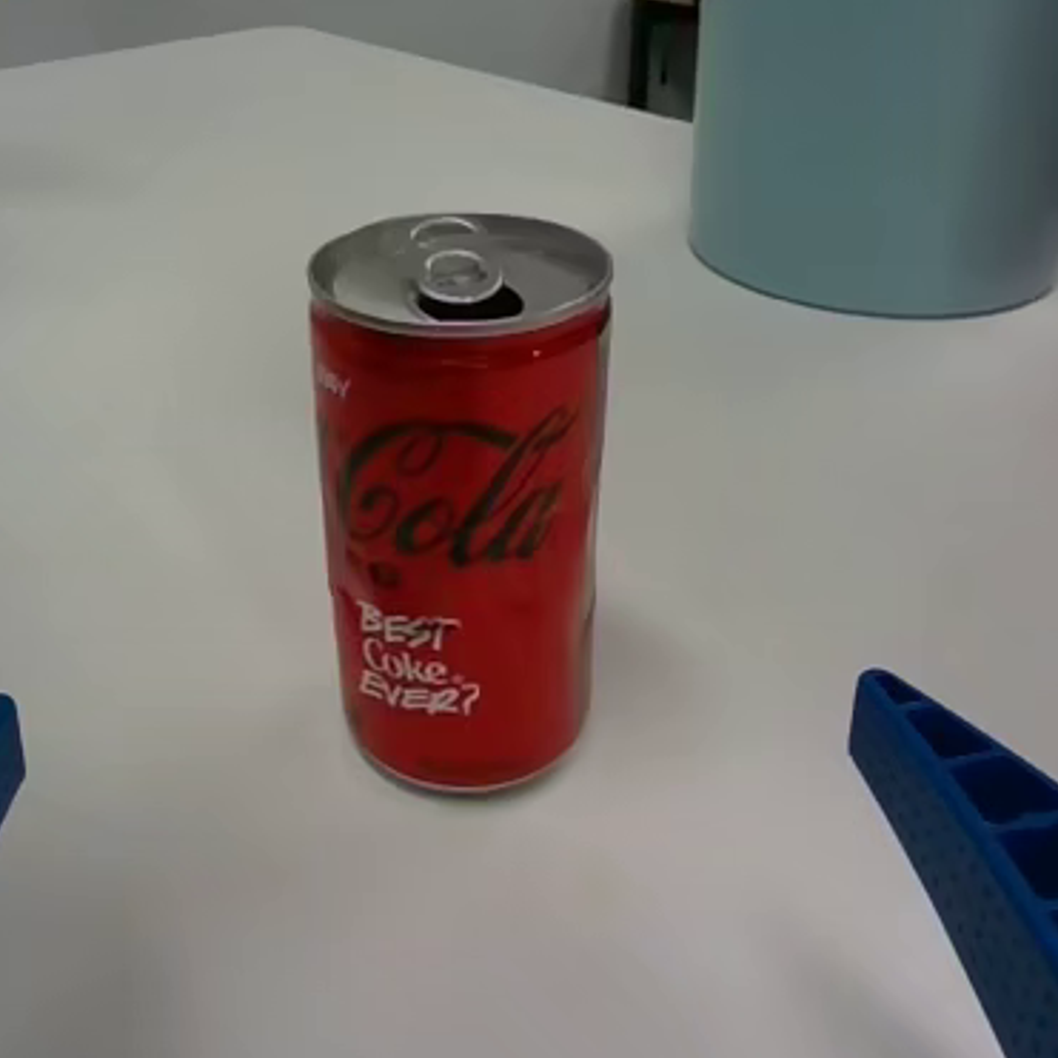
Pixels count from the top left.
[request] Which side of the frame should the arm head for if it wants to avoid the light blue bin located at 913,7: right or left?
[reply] left
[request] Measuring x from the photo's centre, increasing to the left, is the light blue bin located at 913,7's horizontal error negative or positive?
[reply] negative
